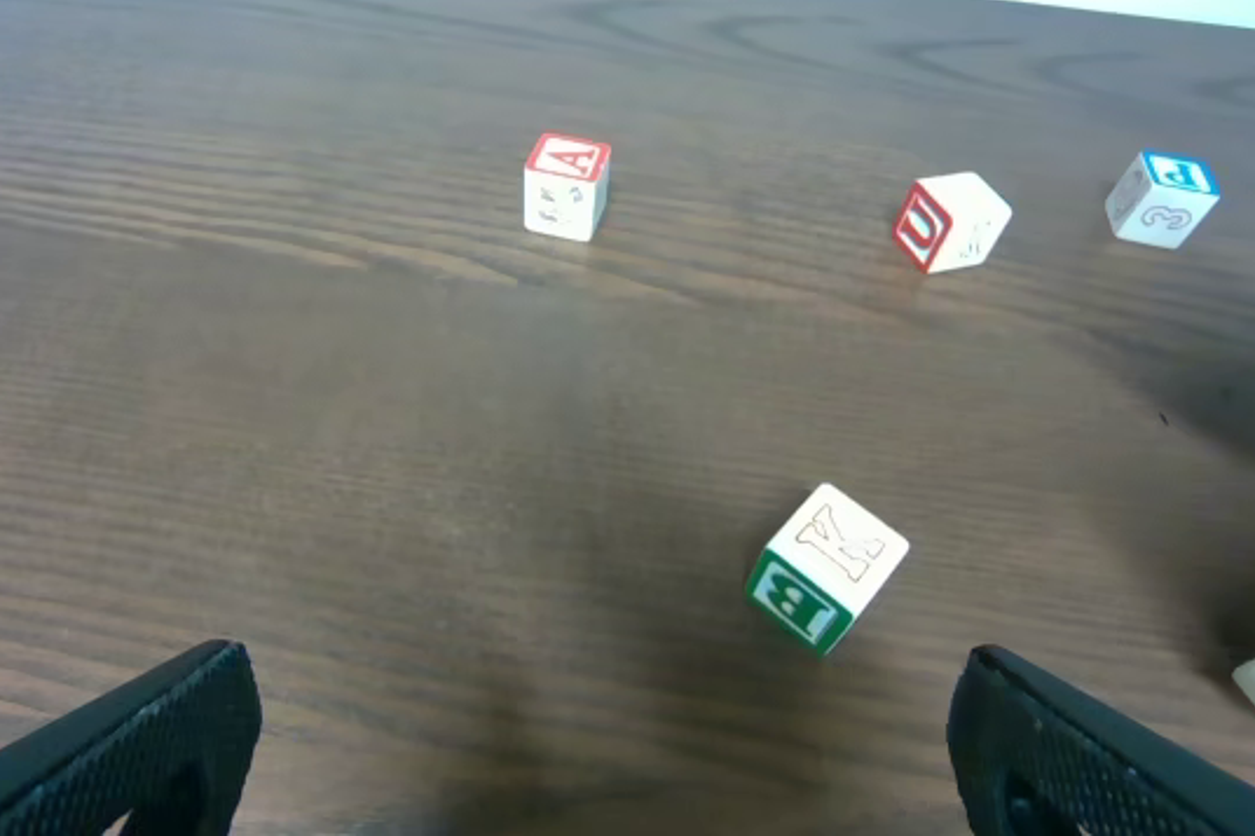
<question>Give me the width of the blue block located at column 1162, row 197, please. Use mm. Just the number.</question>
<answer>39</answer>
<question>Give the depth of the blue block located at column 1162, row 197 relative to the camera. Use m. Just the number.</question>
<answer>0.341</answer>
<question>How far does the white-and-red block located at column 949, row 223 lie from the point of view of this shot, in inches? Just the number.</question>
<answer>12.3</answer>
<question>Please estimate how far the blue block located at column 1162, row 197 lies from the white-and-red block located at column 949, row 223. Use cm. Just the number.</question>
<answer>11.7</answer>
